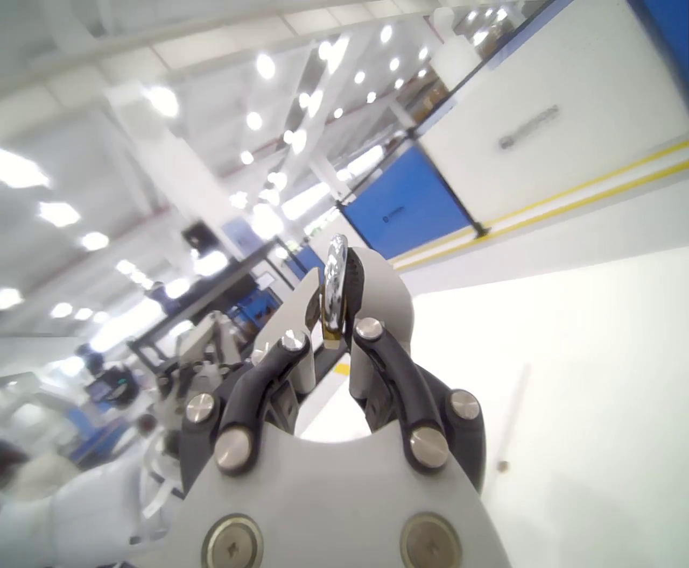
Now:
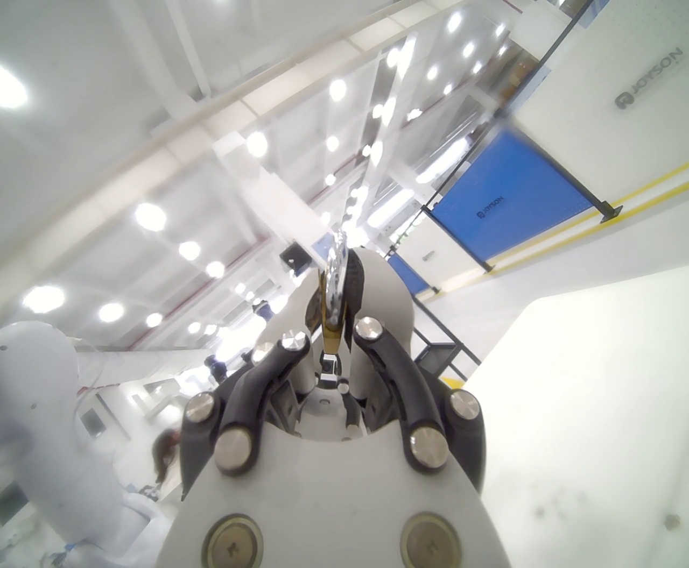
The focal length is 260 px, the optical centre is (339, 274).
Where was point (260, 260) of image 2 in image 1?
[154, 235]
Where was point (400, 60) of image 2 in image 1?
[331, 55]
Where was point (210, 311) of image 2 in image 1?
[84, 291]
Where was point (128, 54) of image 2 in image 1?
out of view
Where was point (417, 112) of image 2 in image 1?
[341, 111]
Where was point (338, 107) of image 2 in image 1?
[263, 84]
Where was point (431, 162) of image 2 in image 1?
[349, 162]
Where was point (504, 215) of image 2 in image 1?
[405, 222]
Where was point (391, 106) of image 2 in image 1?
[317, 99]
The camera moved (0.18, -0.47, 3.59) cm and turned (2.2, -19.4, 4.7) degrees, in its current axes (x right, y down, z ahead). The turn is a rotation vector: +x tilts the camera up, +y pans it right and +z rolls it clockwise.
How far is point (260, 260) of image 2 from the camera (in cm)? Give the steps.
In image 1: (154, 235)
Lens distortion: small
With the camera's turn undone = (154, 235) rotated by (-2.2, 19.4, -4.7) degrees = (263, 260)
Disparity in x = 263 - 260 = 3 px, too small to triangulate
Depth by eye: about 551.4 cm
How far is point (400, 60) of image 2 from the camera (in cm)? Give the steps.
In image 1: (331, 55)
Lens distortion: too large to triangulate
Depth by eye: about 353.0 cm
